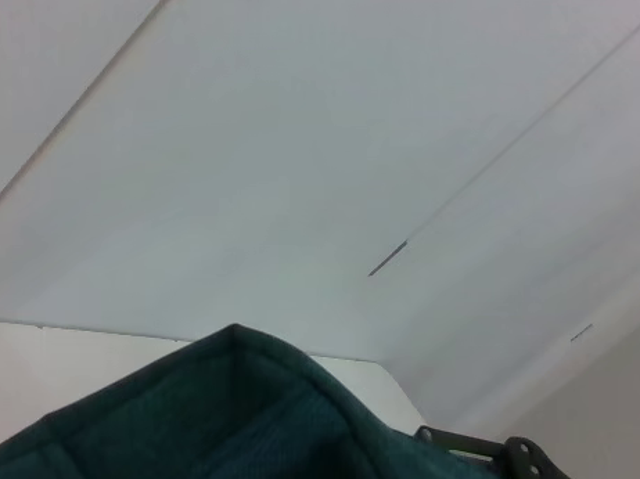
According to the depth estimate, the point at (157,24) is 14.5 inches from the camera.
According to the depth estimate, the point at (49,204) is 16.5 inches from the camera.
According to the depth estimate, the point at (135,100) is 15.6 inches from the camera.
